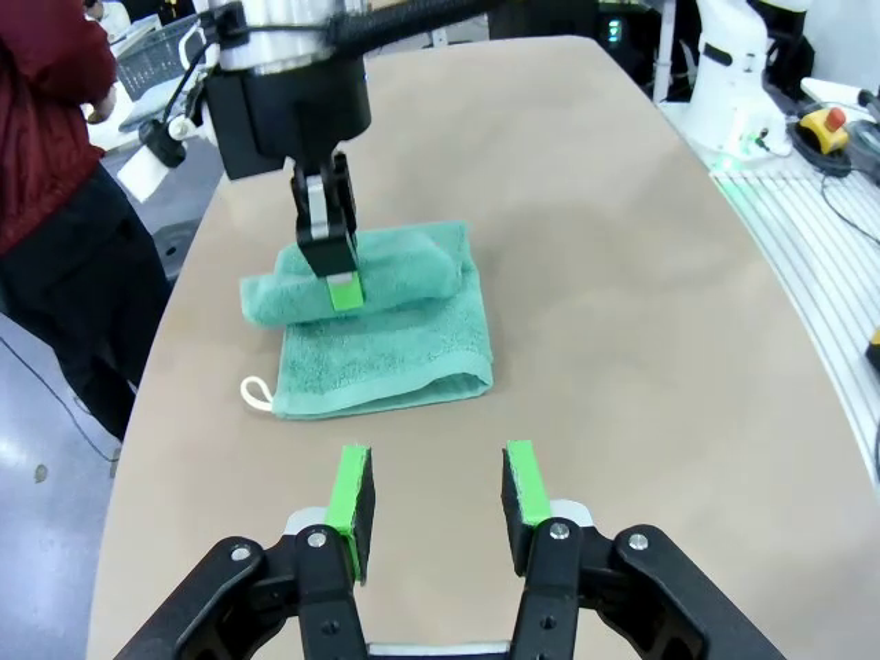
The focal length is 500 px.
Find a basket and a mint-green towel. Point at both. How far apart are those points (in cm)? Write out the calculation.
Basket: pixel (151, 62), depth ≈ 90.8 cm
Mint-green towel: pixel (410, 349), depth ≈ 38.9 cm
Difference in the image plane ≈ 92.4 cm
Depth difference = 90.8 − 38.9 = 51.9 cm
Total distance = √(difference in the image plane² + depth difference²) = √(92.4² + 51.9²) = 106.0 cm
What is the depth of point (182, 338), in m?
0.434
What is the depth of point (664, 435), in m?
0.316
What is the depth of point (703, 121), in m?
0.713
